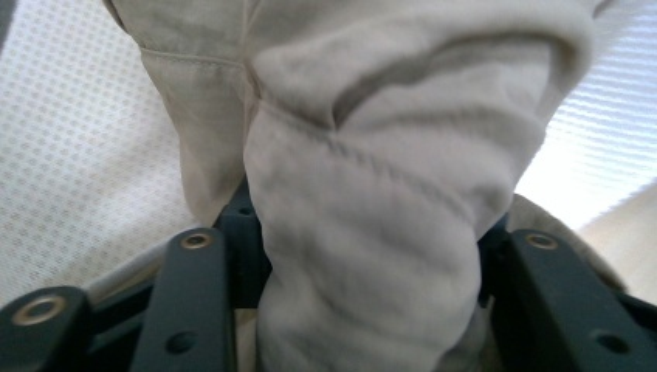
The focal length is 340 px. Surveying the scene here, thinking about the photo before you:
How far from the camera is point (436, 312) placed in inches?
2.47

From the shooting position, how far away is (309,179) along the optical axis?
65 millimetres

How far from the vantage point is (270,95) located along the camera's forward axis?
68 millimetres

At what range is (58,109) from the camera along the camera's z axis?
0.417 feet

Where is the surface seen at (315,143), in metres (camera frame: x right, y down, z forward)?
(-0.003, -0.008, 0.064)

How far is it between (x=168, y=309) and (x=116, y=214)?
8.8 centimetres

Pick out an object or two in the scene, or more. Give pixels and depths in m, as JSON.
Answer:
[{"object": "garment", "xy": [372, 210], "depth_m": 0.062}]

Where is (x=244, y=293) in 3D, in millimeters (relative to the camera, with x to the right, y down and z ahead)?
(-20, 25, 78)

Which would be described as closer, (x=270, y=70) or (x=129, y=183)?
(x=270, y=70)

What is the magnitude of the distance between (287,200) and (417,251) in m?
0.03

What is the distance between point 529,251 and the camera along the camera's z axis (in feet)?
0.23

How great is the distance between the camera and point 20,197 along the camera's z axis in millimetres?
119

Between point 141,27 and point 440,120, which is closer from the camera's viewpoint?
point 440,120

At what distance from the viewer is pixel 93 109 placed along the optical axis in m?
0.13

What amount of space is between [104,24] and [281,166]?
124 mm

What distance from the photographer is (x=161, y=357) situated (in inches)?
1.78

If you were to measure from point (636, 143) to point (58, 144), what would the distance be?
27.1cm
